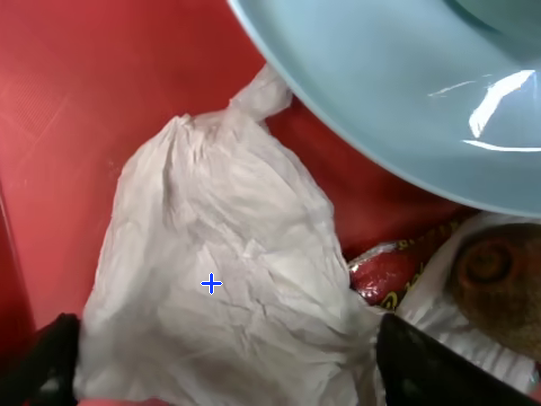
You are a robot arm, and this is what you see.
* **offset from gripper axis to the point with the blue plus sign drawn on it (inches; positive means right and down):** -0.2, -0.7
